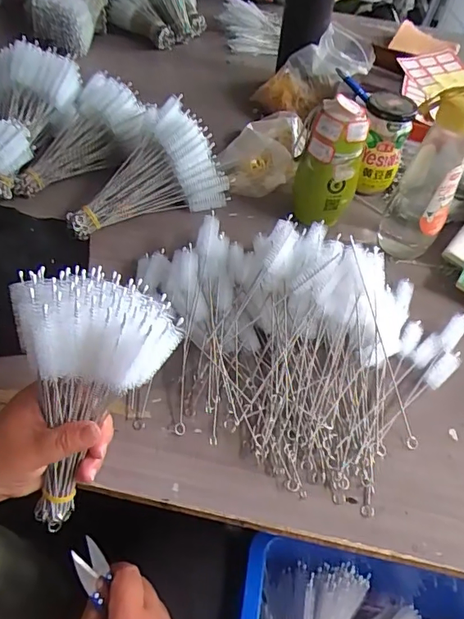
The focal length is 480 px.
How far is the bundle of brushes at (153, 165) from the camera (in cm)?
59.3
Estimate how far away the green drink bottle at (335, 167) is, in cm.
58.7
